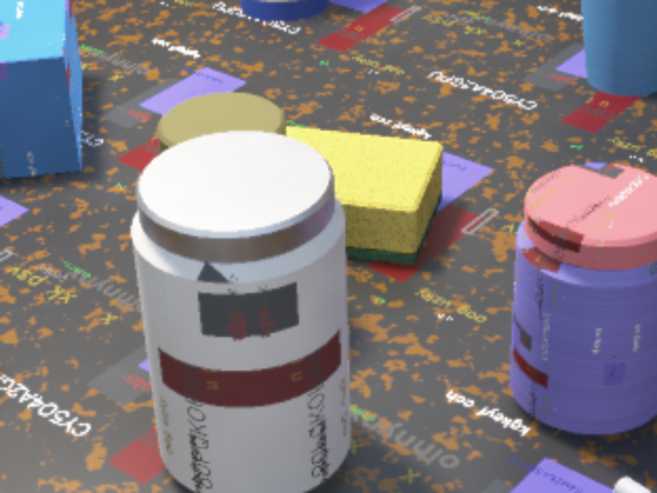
Operator: i need the depth for the spot at pixel [321, 106]
Give it in mm. Format: JSON
Robot: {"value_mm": 898}
Operator: i need the depth for the box at [20, 76]
Give it in mm. Format: JSON
Robot: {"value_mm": 804}
Operator: i need the depth for the spot at pixel [559, 232]
Give it in mm. Format: JSON
Robot: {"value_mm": 589}
Operator: i need the depth for the spot at pixel [108, 422]
Give it in mm. Format: JSON
Robot: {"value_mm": 656}
Operator: i need the depth for the jar at [245, 314]
Give it in mm. Format: JSON
Robot: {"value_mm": 547}
